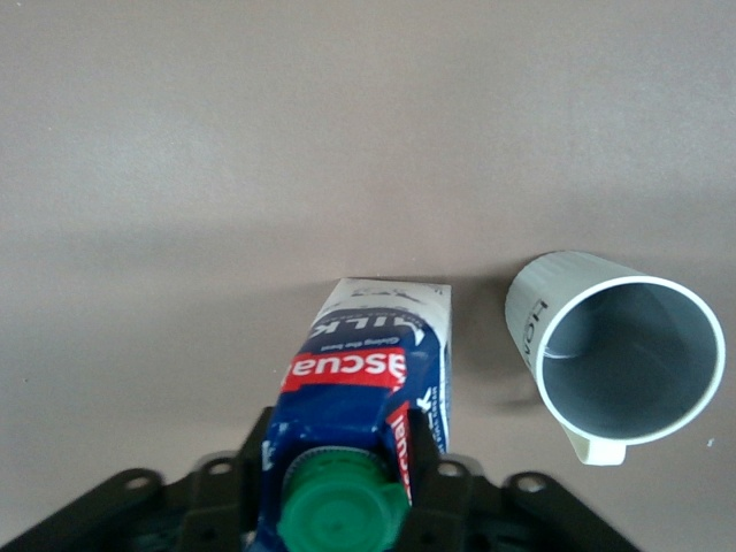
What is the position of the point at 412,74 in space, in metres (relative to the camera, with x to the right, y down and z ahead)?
(0.025, -0.127, 0.273)

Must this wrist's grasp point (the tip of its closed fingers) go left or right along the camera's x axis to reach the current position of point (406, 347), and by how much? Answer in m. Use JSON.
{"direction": "right", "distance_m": 0.024}

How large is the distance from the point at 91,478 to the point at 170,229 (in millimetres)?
226

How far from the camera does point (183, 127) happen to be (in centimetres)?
29.5

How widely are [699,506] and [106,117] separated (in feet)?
1.619

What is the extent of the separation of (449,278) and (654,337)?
12.2cm

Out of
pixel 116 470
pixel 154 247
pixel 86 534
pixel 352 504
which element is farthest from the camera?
pixel 116 470

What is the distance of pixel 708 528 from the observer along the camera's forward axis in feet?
1.038

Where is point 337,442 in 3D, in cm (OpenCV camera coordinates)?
(-1.0, 4.7, 12.9)

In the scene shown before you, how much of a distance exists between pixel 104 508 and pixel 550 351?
0.880ft

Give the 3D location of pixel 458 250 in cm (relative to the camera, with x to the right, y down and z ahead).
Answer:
(5.7, -2.0, 29.3)

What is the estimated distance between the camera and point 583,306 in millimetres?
289

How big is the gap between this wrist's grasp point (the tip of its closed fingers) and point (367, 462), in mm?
41

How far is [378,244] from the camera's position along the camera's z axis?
298 mm

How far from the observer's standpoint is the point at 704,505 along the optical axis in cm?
31.3

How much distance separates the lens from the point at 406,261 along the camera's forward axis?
29.9 centimetres

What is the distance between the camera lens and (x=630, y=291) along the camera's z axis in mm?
262

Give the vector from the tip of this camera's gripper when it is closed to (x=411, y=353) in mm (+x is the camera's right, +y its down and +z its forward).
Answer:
(25, -34, 7)

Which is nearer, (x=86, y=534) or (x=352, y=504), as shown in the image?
(x=86, y=534)

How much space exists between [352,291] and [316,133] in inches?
4.24

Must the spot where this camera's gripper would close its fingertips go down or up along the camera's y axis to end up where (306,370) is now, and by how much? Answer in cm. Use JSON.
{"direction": "up", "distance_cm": 3.1}

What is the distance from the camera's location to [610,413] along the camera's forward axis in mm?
231

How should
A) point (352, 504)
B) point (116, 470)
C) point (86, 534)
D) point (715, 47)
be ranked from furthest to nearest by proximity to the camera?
point (116, 470)
point (715, 47)
point (352, 504)
point (86, 534)

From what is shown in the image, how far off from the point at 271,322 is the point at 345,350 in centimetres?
16.2

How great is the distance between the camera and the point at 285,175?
295 millimetres

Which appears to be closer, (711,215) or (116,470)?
(711,215)
